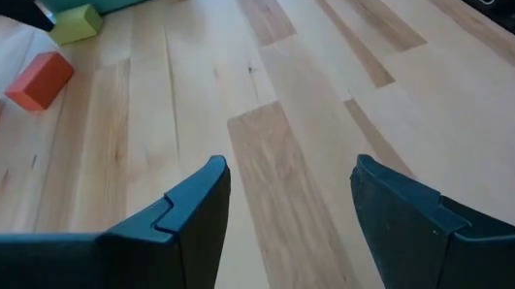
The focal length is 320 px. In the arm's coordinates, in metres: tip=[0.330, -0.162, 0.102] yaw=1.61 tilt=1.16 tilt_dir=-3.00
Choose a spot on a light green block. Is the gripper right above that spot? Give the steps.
Light green block: pixel (80, 20)
Spot straight below the gripper: (318, 270)
Gap right in the picture ≈ -0.256 m
Gap up in the picture ≈ 0.303 m
Picture right, in the arm's axes = (cos(yaw), sin(yaw)) = (cos(1.61), sin(1.61)) = (-0.039, 0.999)
Picture up, in the arm's axes = (-sin(yaw), cos(yaw)) = (-0.999, -0.039)
Move = gap right * picture right + gap up * picture up = -0.256 * (-0.039, 0.999) + 0.303 * (-0.999, -0.039) = (-0.293, -0.268) m
Target = tip + move = (0.330, -0.162) + (-0.293, -0.268) = (0.037, -0.430) m
Distance to move = sqrt((-0.293)^2 + (-0.268)^2) = 0.397 m
Lined up (within 0.02 m)? 0.397 >= 0.02, so no
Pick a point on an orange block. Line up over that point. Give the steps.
Orange block: pixel (35, 88)
Spot straight below the gripper: (318, 270)
Gap right in the picture ≈ -0.266 m
Gap up in the picture ≈ 0.189 m
Picture right, in the arm's axes = (cos(yaw), sin(yaw)) = (cos(1.61), sin(1.61)) = (-0.039, 0.999)
Picture up, in the arm's axes = (-sin(yaw), cos(yaw)) = (-0.999, -0.039)
Move = gap right * picture right + gap up * picture up = -0.266 * (-0.039, 0.999) + 0.189 * (-0.999, -0.039) = (-0.178, -0.273) m
Target = tip + move = (0.330, -0.162) + (-0.178, -0.273) = (0.152, -0.435) m
Distance to move = sqrt((-0.178)^2 + (-0.273)^2) = 0.326 m
Lined up before the move (within 0.02 m)? 0.326 >= 0.02, so no
